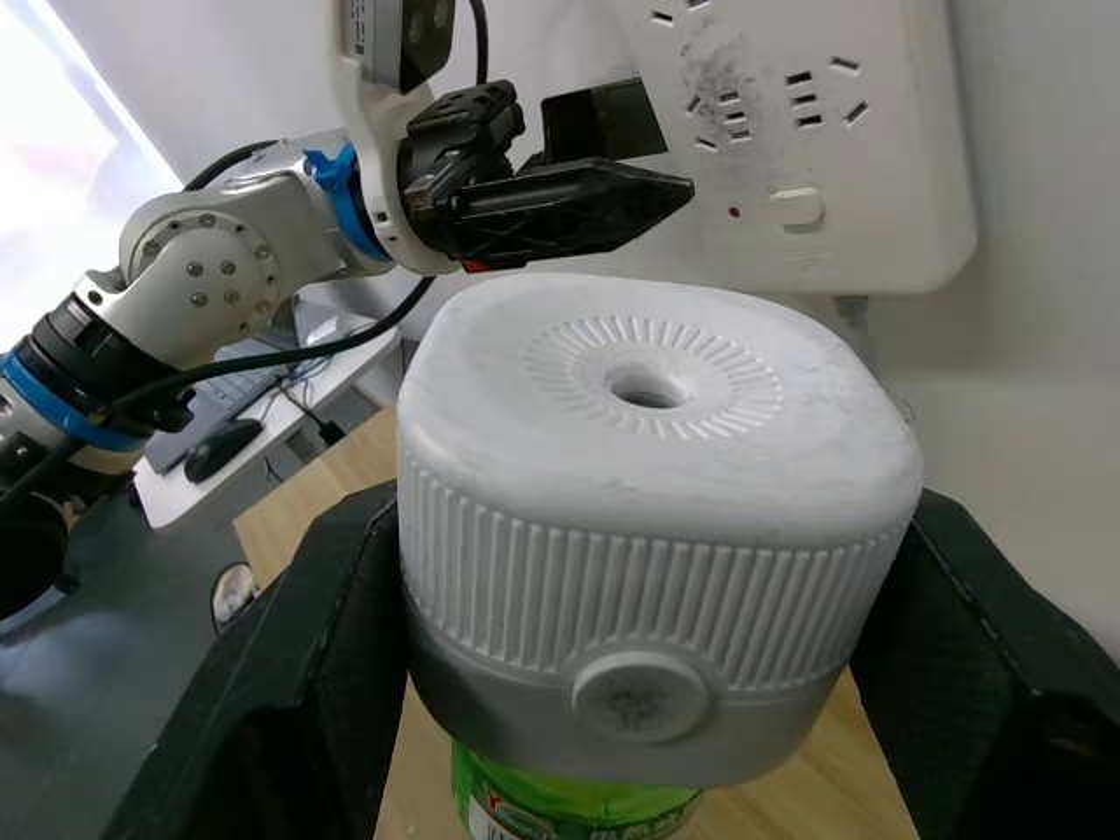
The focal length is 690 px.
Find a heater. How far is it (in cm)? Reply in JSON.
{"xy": [648, 508], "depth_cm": 6.1}
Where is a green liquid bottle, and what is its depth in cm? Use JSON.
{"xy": [560, 814], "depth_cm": 8.6}
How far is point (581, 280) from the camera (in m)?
0.103
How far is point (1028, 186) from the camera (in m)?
0.206
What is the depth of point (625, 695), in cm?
6.8
